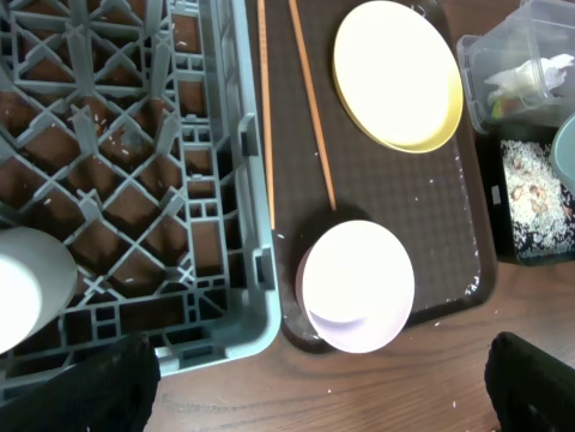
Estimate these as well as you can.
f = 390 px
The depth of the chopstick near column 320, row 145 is 409 millimetres.
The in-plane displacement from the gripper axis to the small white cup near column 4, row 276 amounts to 160 millimetres left and 43 millimetres down.
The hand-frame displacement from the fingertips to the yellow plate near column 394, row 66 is 94 millimetres right, 28 millimetres up and 430 millimetres forward.
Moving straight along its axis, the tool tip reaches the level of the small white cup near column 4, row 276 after 93 millimetres.
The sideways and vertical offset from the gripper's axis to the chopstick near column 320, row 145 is 4 millimetres right and 41 millimetres down.
